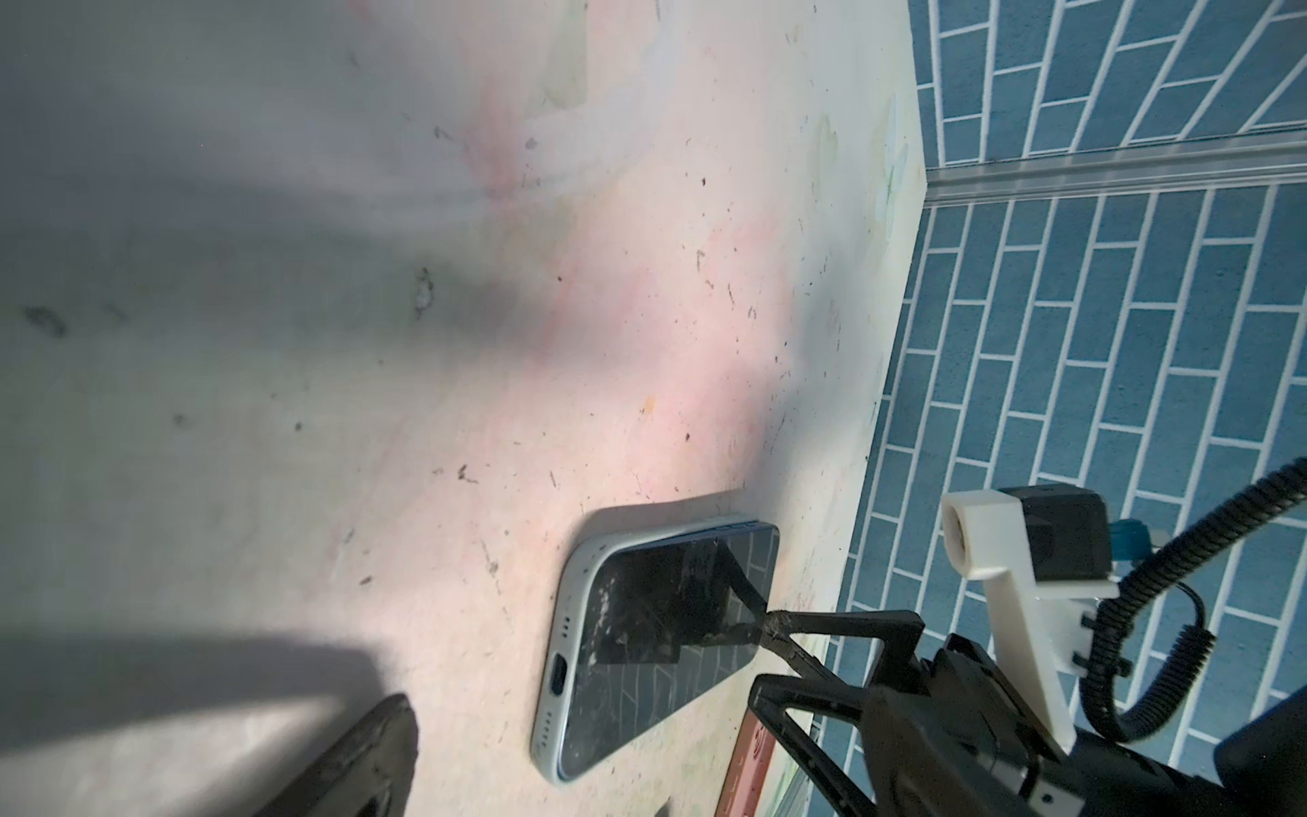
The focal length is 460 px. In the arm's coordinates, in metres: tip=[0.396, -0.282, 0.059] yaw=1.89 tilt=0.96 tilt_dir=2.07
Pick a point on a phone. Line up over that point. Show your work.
Phone: pixel (660, 611)
Where the gripper would land: (492, 626)
Offset right in the image ≈ 0.060 m
Offset up in the image ≈ -0.026 m (as if seen from straight overhead; perspective puts the point's pixel above the landing spot)
Image right, in the arm's axes = (cos(yaw), sin(yaw)) = (cos(1.89), sin(1.89)) = (-0.314, 0.949)
Image up, in the arm's axes = (-sin(yaw), cos(yaw)) = (-0.949, -0.314)
Move = offset right × image right + offset up × image up = 0.060 × (-0.314, 0.949) + (-0.026) × (-0.949, -0.314) = (0.006, 0.065) m
New position = tip + move = (0.396, -0.282) + (0.006, 0.065) = (0.402, -0.217) m
Length of the move = √(0.006² + 0.065²) = 0.065 m
Lined up to begin with (within 0.02 m)? 0.065 ≥ 0.02, so no
